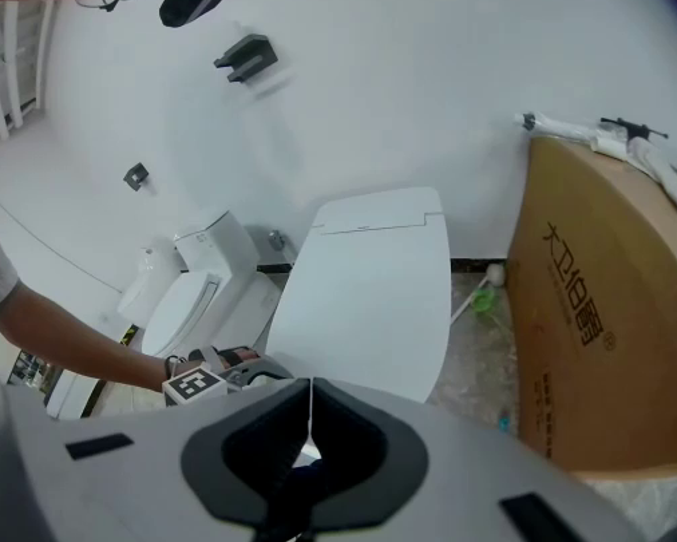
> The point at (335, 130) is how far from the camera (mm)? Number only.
641
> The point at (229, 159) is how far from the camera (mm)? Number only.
803
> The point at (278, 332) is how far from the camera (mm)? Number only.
429
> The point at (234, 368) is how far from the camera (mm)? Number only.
240
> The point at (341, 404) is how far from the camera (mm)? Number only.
76
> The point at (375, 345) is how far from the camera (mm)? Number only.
351
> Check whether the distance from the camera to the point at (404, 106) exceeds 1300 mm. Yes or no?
No
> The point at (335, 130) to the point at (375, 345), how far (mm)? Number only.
696
